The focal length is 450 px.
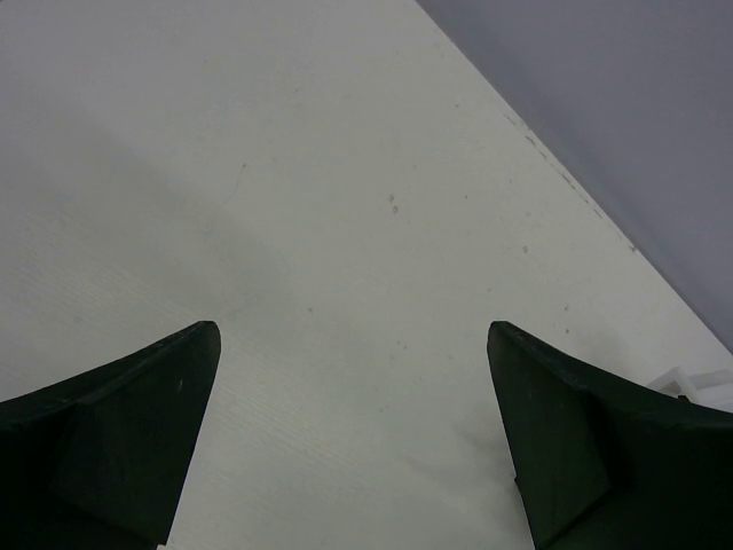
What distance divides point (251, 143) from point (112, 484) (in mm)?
314

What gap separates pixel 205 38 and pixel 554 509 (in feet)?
1.318

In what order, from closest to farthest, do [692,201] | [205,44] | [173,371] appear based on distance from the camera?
[173,371]
[205,44]
[692,201]

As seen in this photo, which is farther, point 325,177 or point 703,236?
point 703,236

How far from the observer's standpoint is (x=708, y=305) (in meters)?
0.708

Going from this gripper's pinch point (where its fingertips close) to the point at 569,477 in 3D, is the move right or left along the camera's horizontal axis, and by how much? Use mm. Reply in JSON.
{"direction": "right", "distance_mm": 48}

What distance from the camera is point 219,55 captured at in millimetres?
363

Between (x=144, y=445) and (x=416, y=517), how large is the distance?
320 mm

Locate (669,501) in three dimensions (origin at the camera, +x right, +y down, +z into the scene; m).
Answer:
(0.041, 0.031, 0.062)

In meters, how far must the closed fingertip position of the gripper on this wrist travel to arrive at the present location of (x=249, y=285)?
0.204

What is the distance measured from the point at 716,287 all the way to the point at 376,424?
2.040ft

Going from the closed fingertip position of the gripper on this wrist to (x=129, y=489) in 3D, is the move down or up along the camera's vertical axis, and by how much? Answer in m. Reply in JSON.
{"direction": "down", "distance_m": 0.021}

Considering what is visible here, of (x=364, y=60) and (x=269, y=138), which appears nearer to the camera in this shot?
(x=269, y=138)

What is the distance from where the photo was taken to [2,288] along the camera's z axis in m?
0.256

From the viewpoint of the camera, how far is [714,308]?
70.9 centimetres

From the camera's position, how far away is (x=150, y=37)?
0.336 metres

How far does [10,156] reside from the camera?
0.272 meters

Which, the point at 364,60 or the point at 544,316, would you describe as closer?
the point at 364,60

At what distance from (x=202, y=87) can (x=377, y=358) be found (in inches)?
10.21

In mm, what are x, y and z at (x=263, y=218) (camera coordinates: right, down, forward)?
(-87, -48, 352)

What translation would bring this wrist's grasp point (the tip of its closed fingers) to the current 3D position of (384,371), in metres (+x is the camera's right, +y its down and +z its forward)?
(0.017, 0.055, 0.231)

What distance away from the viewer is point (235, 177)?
0.347m

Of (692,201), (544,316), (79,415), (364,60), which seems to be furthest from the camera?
(692,201)

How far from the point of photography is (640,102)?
0.517 meters

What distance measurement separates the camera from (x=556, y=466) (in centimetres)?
9.6

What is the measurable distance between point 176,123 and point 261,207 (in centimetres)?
8.7

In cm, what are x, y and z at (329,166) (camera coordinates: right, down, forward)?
(-4.0, -9.9, 39.6)
